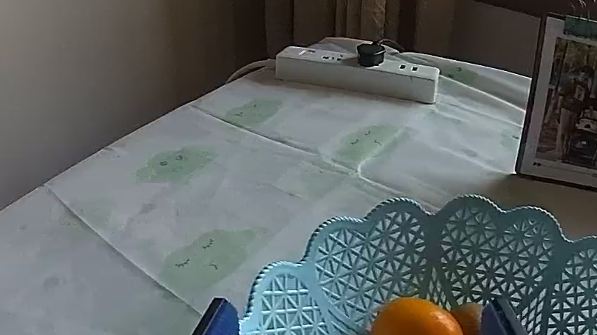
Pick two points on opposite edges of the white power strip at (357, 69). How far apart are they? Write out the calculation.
Actual span ≈ 18.4 cm
Edge pixels: (277, 56), (437, 82)
Span in the image = √((437 − 277)² + (82 − 56)²) = 162 px
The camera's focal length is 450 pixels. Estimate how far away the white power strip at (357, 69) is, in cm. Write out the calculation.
Distance = focal length × actual span ÷ span in the image = 450 × 18.4 ÷ 162 = 51.1 cm
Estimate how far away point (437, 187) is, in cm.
35.0
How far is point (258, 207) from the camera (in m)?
0.315
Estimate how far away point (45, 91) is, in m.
0.532
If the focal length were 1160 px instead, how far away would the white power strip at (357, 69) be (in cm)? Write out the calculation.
Distance = focal length × actual span ÷ span in the image = 1160 × 18.4 ÷ 162 = 131.8 cm
